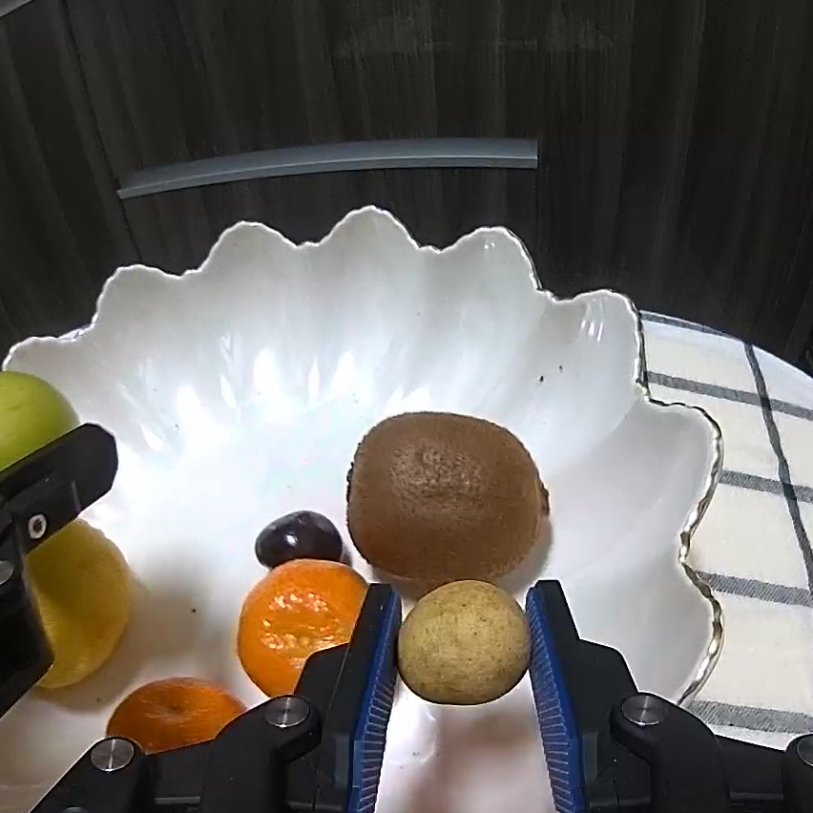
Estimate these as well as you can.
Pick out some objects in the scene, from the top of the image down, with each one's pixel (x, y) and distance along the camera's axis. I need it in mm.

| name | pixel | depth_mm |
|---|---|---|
| brown kiwi fruit | [433, 497] | 170 |
| dark purple grape | [298, 534] | 190 |
| yellow round fruit | [80, 582] | 158 |

